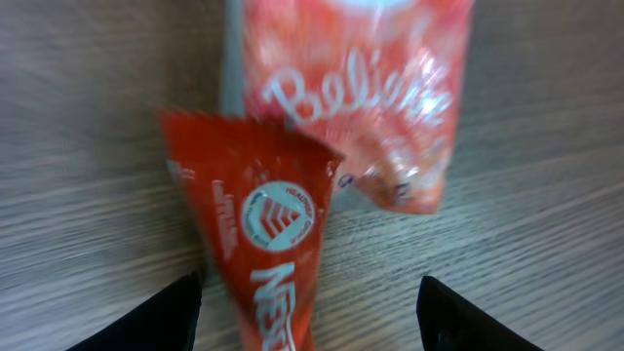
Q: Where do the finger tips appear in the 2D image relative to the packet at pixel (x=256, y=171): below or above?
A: below
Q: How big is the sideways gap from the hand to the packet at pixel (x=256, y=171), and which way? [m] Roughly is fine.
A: left by 0.01
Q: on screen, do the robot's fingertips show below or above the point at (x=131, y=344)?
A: above
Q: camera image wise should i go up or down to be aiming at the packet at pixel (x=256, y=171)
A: up
